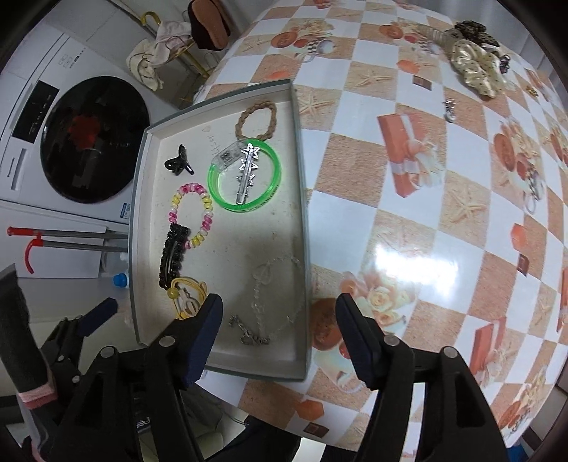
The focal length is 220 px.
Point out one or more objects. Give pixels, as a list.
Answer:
- grey-rimmed tray (299, 178)
- small silver charm (450, 110)
- clear bead chain (279, 295)
- cream scrunchie (472, 68)

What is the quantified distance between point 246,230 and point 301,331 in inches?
4.39

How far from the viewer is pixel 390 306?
0.174 meters

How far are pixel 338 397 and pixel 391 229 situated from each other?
175 mm

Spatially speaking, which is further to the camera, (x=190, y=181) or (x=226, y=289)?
(x=190, y=181)

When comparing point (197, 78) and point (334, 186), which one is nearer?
point (334, 186)

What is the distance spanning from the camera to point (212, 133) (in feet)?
0.779

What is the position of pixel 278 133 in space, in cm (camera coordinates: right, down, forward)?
(0.0, -11.7, 21.3)

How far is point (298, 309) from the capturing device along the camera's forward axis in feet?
0.644

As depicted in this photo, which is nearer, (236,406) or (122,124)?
(236,406)

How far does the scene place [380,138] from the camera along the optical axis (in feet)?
0.613

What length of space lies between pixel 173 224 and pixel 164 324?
0.130 metres

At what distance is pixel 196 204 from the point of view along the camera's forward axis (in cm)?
23.2

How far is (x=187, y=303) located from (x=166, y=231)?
92 mm

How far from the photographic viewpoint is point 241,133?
0.737 ft

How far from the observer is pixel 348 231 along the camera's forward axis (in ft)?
0.628

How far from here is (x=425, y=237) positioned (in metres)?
0.169

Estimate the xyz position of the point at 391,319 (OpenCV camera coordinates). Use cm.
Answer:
(10.4, 7.0, 17.2)
